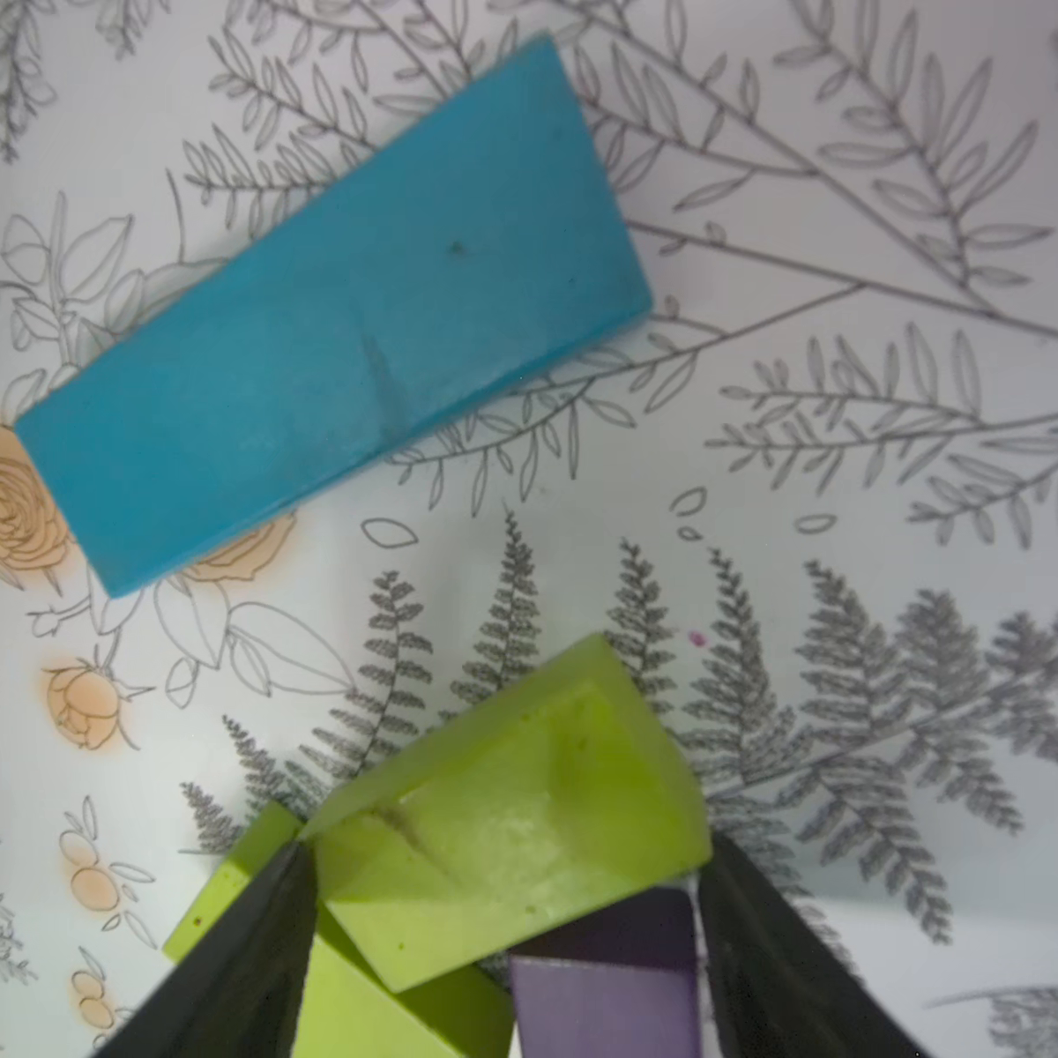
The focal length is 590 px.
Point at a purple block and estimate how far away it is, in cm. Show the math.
Position in the image: (605, 979)
Edge pixels: (511, 980), (696, 972)
Span in the image = sqrt((696 - 511)^2 + (980 - 972)^2) = 185 px
Real span ≈ 2.8 cm
Distance = focal length * real span / span in the image = 590 * 2.8 / 185 = 8.9 cm
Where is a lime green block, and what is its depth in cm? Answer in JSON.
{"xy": [540, 809], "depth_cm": 8.3}
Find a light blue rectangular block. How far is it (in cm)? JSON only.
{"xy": [451, 270], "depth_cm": 7.0}
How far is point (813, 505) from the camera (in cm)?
8.1
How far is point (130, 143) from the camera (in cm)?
9.0
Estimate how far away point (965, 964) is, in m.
0.093
